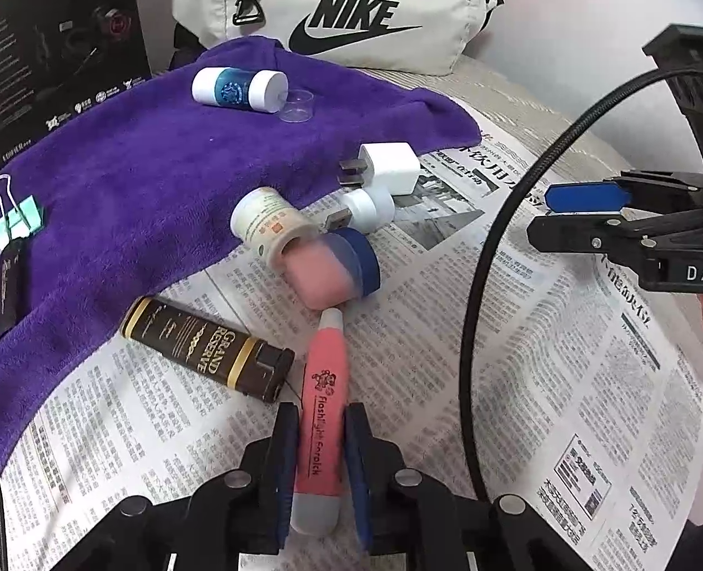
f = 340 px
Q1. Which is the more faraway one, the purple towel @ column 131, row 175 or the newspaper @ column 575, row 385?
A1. the purple towel

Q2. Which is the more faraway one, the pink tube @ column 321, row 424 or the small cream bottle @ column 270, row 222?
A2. the small cream bottle

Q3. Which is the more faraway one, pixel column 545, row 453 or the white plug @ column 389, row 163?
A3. the white plug @ column 389, row 163

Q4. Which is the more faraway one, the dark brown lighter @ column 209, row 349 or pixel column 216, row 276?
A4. pixel column 216, row 276

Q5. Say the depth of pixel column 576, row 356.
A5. Maybe 14.7 cm.

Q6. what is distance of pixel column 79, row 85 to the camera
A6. Pixel column 79, row 85 sits about 23.2 cm away.

